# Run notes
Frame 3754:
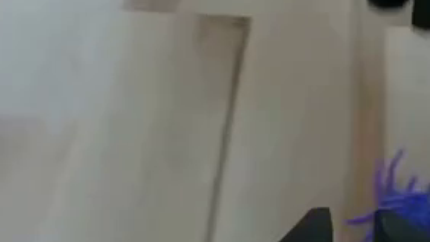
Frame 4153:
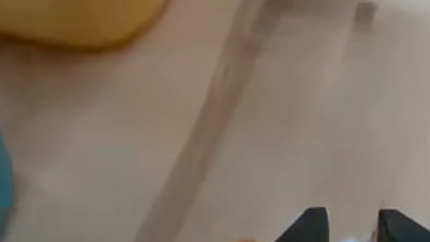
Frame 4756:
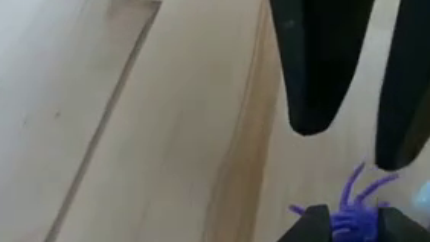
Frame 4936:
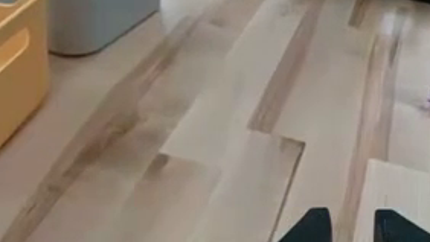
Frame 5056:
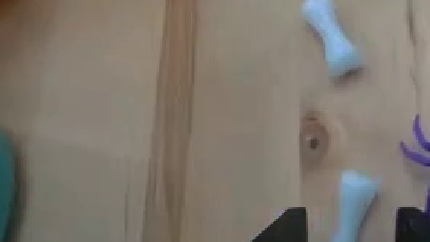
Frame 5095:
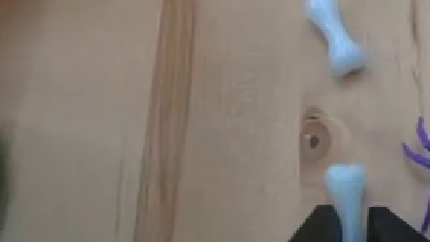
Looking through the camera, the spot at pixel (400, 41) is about 12.4 cm away.
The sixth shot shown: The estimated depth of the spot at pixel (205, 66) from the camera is 14.4 cm.
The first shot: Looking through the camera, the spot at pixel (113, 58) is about 16.1 cm away.
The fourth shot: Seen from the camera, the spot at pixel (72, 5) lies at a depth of 37.6 cm.
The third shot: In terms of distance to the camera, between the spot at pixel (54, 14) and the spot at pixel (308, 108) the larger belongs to the spot at pixel (54, 14).
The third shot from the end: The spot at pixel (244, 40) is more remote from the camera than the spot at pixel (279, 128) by 9.2 cm.
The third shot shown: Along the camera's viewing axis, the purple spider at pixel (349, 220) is 11.1 cm out.
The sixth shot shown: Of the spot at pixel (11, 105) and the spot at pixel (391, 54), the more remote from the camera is the spot at pixel (11, 105).
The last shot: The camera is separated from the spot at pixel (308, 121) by 12.4 cm.
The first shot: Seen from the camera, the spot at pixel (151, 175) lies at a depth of 13.7 cm.
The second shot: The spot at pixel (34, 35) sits 22.0 cm from the camera.
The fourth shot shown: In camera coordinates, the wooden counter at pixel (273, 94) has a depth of 37.5 cm.
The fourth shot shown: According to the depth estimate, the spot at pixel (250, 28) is 45.5 cm from the camera.
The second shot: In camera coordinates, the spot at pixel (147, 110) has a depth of 20.2 cm.
